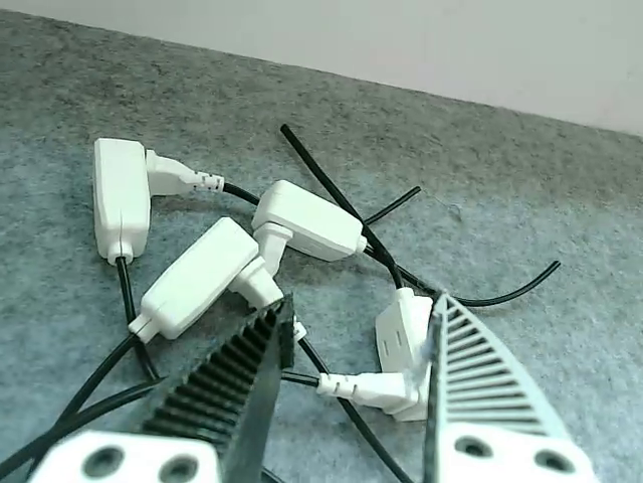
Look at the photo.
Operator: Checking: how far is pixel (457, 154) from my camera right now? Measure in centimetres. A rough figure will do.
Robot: 38 cm
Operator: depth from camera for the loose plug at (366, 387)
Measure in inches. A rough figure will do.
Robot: 8 in
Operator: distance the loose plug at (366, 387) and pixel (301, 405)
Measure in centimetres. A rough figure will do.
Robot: 3 cm
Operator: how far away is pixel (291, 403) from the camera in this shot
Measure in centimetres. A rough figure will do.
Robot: 21 cm
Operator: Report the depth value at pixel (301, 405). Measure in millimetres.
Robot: 207 mm
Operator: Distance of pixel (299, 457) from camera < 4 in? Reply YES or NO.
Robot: NO
